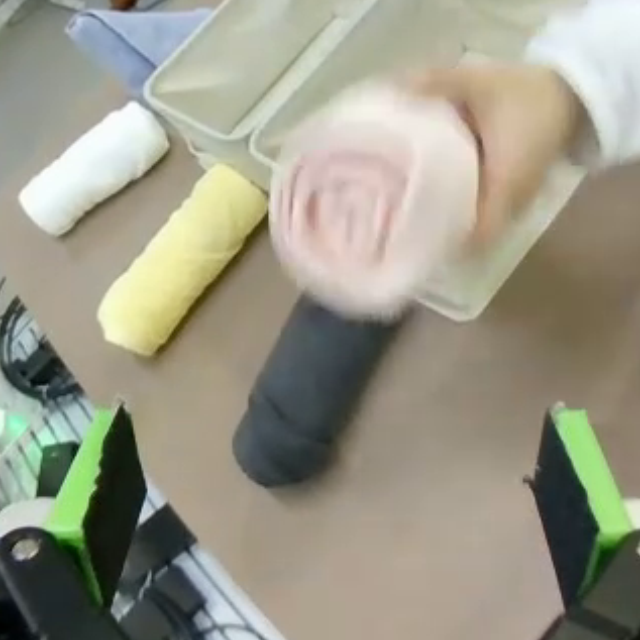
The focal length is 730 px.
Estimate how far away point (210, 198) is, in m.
0.754
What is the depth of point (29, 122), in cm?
316.3
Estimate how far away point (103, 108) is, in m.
1.119
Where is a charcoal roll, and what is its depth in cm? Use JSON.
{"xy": [307, 390], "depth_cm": 57.3}
